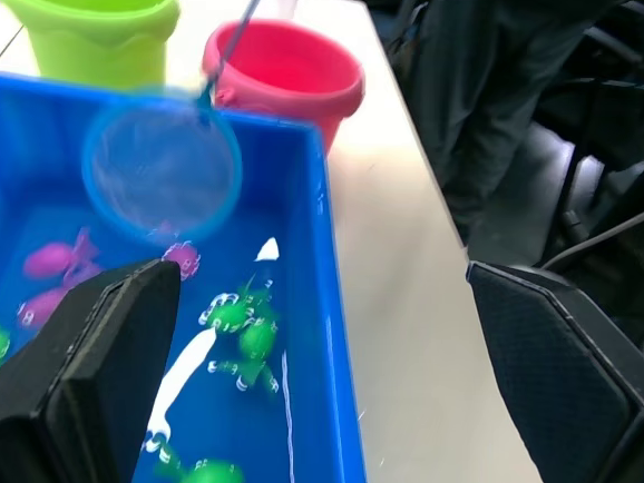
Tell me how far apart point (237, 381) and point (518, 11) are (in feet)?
3.12

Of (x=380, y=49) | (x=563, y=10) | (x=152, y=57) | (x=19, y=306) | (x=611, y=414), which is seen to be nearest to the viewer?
(x=611, y=414)

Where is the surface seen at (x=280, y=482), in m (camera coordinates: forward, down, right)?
(0.175, 0.100, -0.017)

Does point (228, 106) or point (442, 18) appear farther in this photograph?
point (442, 18)

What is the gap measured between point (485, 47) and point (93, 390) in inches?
39.68

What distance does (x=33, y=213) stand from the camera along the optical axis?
23.1cm

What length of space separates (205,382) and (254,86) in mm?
166

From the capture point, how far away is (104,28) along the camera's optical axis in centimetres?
25.0

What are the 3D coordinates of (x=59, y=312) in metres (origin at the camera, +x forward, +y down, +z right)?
(0.064, 0.011, -0.040)

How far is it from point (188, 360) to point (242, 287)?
0.05 m

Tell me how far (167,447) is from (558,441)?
0.511ft

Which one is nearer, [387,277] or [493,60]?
[387,277]

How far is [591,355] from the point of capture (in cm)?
6.2

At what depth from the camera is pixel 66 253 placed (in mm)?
216

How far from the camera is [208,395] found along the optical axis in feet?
0.63

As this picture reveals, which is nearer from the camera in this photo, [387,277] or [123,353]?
[123,353]

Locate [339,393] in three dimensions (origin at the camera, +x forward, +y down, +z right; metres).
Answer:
(0.151, 0.053, 0.006)

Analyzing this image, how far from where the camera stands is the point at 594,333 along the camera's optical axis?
0.213 feet

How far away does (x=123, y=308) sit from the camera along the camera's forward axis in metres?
0.07

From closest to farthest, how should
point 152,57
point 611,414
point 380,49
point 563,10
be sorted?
1. point 611,414
2. point 152,57
3. point 380,49
4. point 563,10

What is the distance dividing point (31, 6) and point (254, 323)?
0.21 metres

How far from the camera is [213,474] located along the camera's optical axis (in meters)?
0.16

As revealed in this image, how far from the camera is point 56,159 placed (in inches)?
9.26
